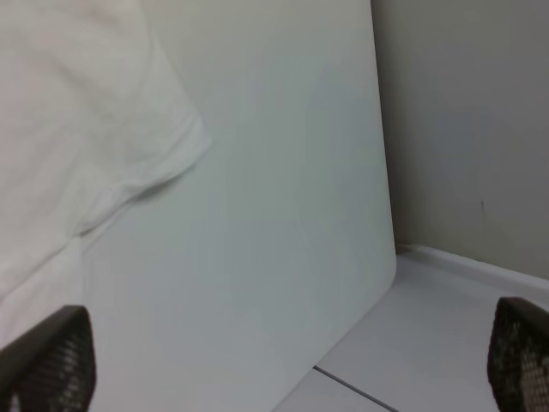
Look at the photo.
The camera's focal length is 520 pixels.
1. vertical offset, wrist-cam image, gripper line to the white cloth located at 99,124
up: 0.6 centimetres
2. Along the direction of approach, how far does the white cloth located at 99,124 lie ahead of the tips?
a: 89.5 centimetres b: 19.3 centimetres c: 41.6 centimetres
b
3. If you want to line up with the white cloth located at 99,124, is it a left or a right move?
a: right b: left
b
